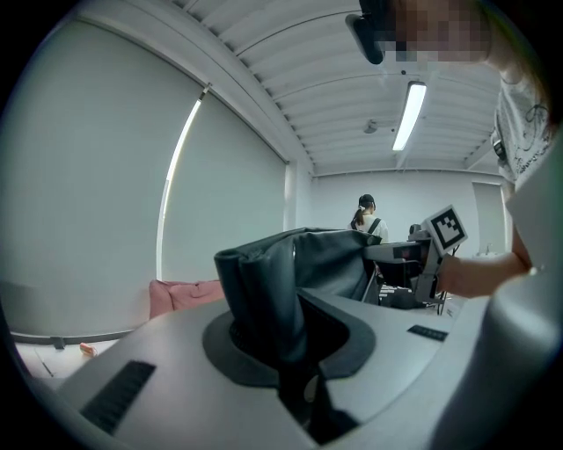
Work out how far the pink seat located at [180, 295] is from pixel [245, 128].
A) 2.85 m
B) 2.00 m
B)
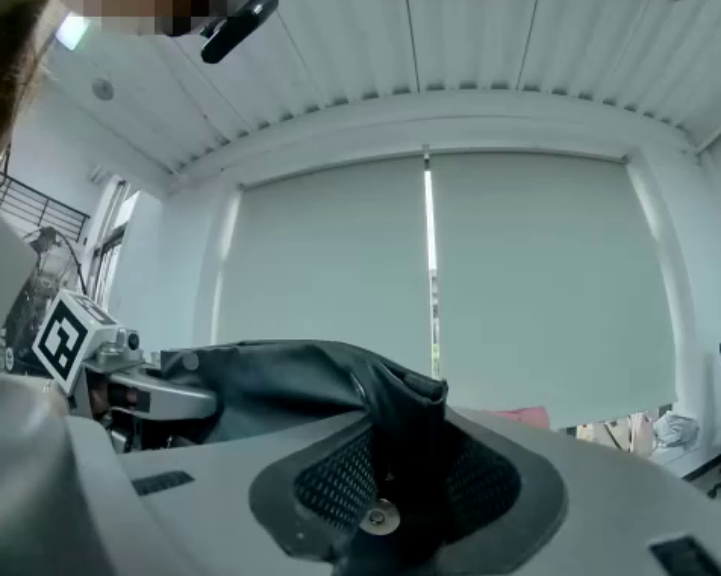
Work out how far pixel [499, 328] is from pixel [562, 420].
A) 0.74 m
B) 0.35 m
A)
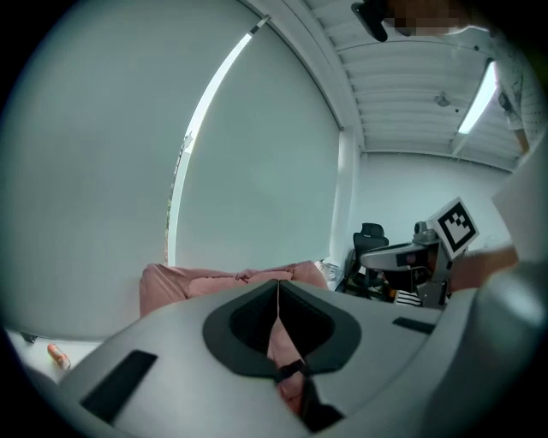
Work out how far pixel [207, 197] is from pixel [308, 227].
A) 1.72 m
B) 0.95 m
B)
